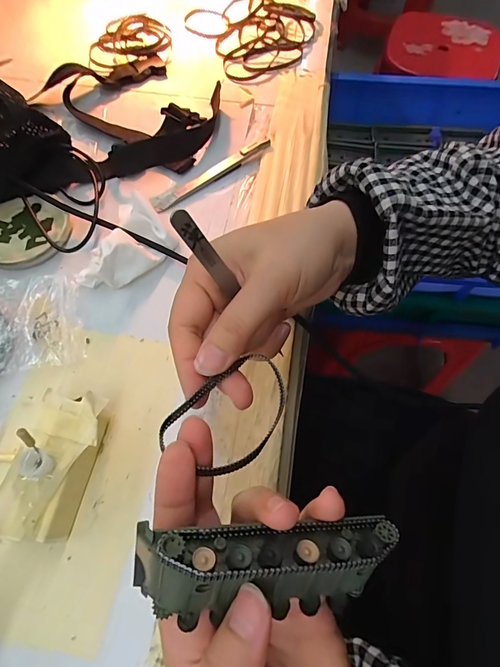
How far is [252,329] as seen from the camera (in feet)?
0.617

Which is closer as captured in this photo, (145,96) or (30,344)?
(30,344)

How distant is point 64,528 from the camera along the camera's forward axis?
0.219m

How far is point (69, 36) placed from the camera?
498mm

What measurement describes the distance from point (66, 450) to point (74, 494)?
27 millimetres

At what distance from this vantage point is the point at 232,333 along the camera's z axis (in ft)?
0.610

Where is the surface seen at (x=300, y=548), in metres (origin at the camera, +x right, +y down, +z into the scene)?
(0.018, 0.078, 0.138)

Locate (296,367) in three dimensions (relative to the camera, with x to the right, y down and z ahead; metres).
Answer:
(0.036, 0.026, 0.289)

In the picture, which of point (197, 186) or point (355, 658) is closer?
point (355, 658)

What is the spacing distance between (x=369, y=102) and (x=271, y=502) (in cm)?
66.7

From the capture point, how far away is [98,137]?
38.3cm

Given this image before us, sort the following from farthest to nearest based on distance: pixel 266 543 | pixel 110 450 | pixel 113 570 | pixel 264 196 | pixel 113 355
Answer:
pixel 264 196, pixel 113 355, pixel 110 450, pixel 113 570, pixel 266 543

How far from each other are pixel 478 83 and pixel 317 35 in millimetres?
297

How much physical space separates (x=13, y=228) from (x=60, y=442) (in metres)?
0.215

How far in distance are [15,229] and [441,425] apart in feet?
1.377

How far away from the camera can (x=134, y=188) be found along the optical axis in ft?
1.171

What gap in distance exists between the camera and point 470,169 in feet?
0.849

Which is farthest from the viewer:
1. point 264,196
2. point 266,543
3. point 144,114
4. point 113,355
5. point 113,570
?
point 144,114

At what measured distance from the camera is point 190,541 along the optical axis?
13.6 centimetres

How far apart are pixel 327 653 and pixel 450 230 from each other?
240 millimetres

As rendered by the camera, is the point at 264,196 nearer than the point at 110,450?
No

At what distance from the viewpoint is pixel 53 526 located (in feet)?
0.701

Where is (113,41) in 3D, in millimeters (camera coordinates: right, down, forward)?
(-162, -345, 447)
